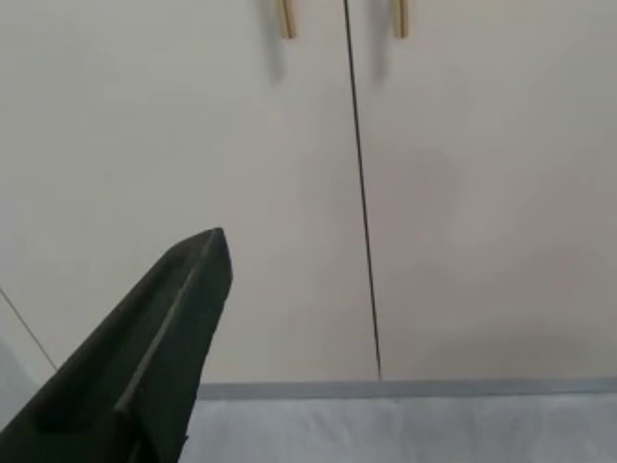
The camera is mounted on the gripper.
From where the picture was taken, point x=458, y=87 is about 18.9 in away.
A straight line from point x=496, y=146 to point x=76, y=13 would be 13.3 in long.
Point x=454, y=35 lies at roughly 17.9 in from the camera.
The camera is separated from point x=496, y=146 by 20.0 in.
